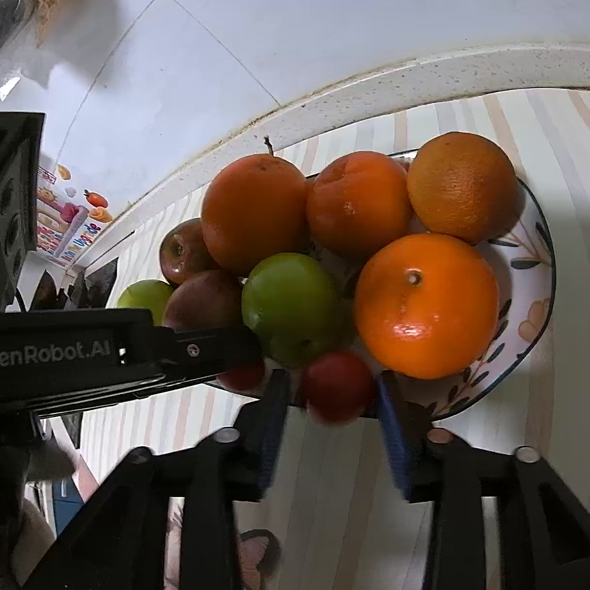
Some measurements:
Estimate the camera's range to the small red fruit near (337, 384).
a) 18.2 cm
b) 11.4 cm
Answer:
b
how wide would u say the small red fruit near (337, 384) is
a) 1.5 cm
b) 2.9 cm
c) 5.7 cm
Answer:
b
